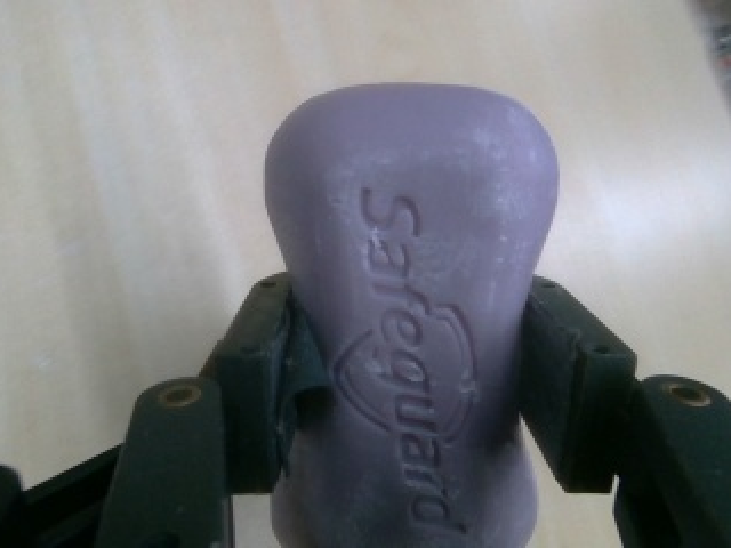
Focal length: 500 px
Query: Which is closest to the camera between the point at (394, 26) and the point at (547, 428)?
Result: the point at (547, 428)
Query: Which is closest to the camera between the point at (261, 83) and the point at (318, 423)?
Result: the point at (318, 423)
Query: Has the soap seen at (412, 284) got more than 28 mm of space between it and the camera? (yes/no)
Result: yes
Query: Say the depth of the point at (378, 373).
Result: 71 mm
Query: How far into the scene is the point at (302, 341), counting from the camera?
Result: 75 mm
Query: The point at (547, 389): less than 38 mm from camera? (yes/no)
Result: no
Query: What is the direct line distance between the point at (394, 26) and the soap seen at (412, 284)?
Result: 205 mm
